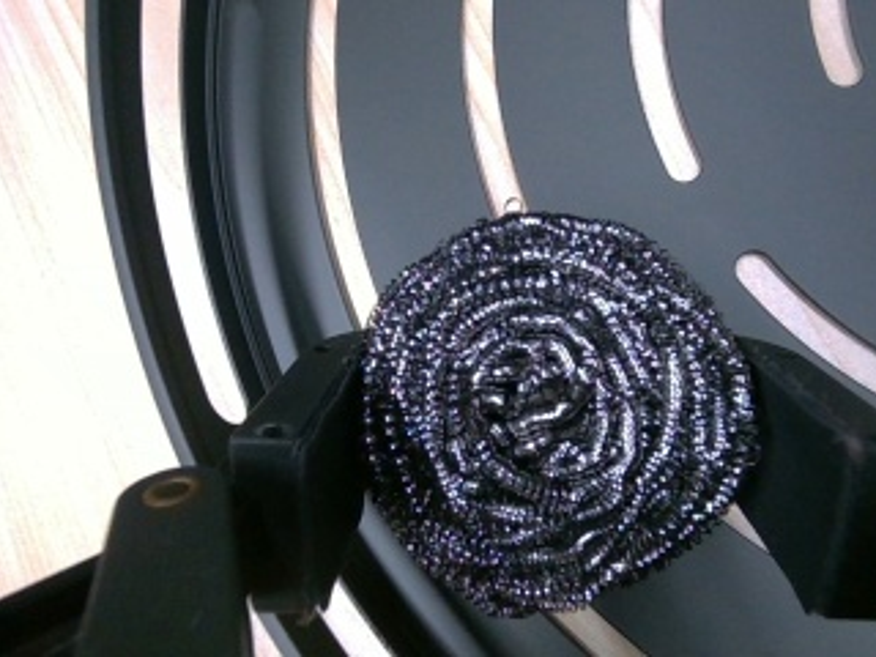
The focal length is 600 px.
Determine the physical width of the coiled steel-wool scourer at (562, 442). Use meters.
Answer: I'd estimate 0.048 meters.
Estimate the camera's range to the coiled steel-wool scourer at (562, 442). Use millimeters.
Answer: 69 millimeters from the camera.
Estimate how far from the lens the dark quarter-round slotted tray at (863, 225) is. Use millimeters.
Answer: The camera is 126 millimeters from the dark quarter-round slotted tray at (863, 225).
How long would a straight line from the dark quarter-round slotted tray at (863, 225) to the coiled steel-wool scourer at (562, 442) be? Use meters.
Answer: Somewhere around 0.098 meters.
